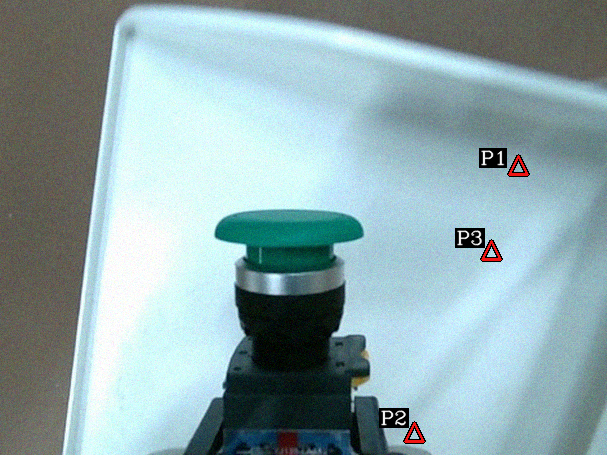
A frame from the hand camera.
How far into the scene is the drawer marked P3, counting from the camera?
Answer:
Somewhere near 0.22 meters.
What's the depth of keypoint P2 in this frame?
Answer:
Roughly 0.24 meters from the viewpoint.
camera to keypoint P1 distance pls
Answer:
Estimated at 0.21 meters.
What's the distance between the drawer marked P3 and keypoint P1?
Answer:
approx 0.04 meters
